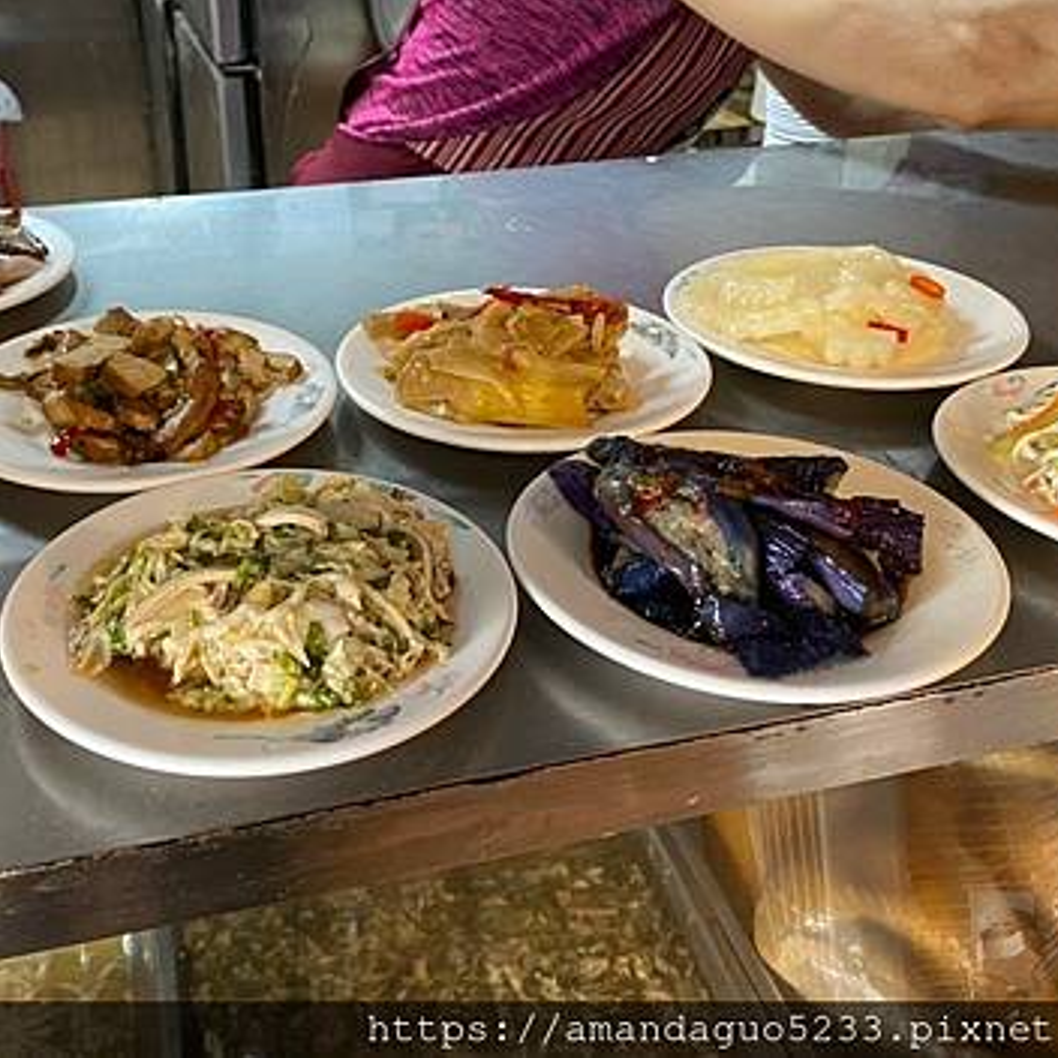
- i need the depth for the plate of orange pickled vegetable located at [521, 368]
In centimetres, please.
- 81.3 centimetres.
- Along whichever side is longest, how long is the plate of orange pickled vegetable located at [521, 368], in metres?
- 0.155 metres.
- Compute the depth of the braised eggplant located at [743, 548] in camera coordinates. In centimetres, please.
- 69.3 centimetres.
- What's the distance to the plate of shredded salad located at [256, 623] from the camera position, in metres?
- 0.669 metres.
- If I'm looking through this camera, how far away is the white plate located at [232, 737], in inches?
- 25.1 inches.
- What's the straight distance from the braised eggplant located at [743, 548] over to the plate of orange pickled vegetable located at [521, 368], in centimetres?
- 15.3 centimetres.
